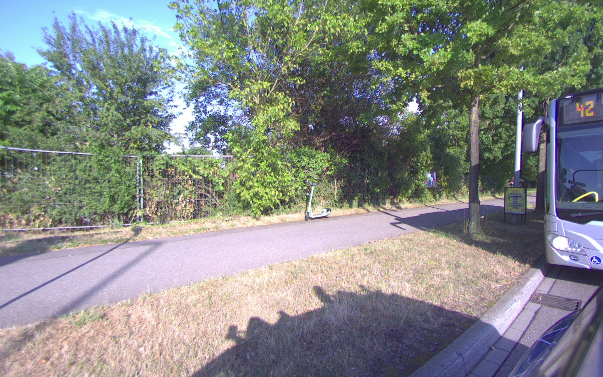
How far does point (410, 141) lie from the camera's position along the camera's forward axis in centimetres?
1476

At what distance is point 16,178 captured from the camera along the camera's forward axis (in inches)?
296

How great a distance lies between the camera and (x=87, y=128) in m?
7.73

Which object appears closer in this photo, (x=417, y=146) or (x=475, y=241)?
(x=475, y=241)

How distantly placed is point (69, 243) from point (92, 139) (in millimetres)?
3030

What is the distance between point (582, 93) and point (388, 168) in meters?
9.90

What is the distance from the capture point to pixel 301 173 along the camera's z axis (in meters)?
9.43

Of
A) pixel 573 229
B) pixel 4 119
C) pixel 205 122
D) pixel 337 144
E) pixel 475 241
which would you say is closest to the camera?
pixel 573 229

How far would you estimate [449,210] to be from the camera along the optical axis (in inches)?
554

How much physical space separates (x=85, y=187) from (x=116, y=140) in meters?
1.37

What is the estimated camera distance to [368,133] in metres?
13.7

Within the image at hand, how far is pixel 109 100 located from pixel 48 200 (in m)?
2.78

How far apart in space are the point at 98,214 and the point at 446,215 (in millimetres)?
12026

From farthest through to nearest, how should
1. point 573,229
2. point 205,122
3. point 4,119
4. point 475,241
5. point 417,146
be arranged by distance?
point 417,146 → point 205,122 → point 4,119 → point 475,241 → point 573,229

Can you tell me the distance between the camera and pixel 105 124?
27.1 feet

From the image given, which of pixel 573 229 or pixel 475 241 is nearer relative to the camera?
pixel 573 229

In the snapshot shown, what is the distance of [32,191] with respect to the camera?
24.1ft

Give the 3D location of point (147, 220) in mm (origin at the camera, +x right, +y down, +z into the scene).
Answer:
(-4130, 946, 8584)

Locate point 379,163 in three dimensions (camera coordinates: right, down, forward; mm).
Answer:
(3696, -914, 14092)

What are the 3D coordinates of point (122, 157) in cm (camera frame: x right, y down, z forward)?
(-456, -68, 809)

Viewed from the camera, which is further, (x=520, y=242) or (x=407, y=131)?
(x=407, y=131)

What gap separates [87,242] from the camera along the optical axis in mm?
5925

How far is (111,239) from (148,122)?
421cm
